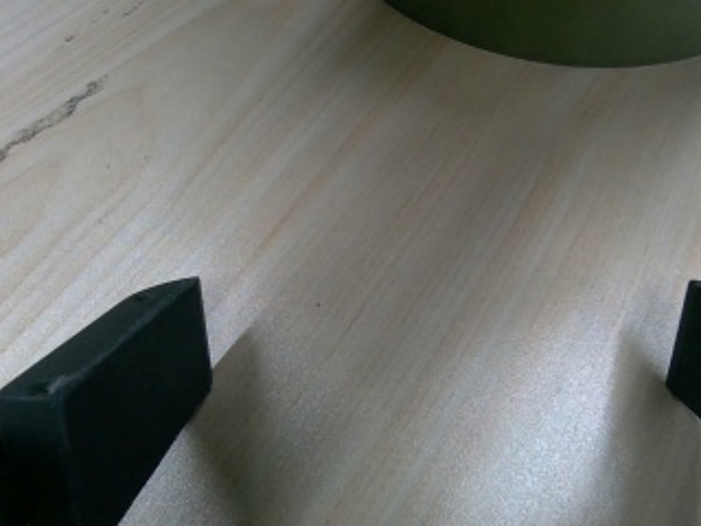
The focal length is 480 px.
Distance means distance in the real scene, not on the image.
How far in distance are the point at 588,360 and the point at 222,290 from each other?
3.18 inches

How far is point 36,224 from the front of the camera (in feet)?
0.399

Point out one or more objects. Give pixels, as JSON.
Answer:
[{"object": "green wall", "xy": [590, 23]}]

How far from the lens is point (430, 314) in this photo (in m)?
0.103

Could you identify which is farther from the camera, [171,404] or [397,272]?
[397,272]

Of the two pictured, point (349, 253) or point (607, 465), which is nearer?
point (607, 465)

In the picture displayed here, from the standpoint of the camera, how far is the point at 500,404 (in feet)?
0.305

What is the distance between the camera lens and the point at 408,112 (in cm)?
12.9

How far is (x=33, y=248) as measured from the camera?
0.119 m

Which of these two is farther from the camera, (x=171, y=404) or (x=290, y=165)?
(x=290, y=165)

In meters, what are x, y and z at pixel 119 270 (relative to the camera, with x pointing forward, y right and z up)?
(0.114, -0.052, -0.002)

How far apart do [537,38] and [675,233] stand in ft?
0.211

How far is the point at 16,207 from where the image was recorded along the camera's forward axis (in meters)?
0.125

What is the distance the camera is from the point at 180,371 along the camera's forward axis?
3.05 inches

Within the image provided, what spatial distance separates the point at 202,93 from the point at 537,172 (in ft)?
0.310

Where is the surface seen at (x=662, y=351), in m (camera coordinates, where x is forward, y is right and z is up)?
(0.094, 0.066, -0.019)

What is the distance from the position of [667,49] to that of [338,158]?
98 mm

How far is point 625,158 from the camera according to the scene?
0.384 feet
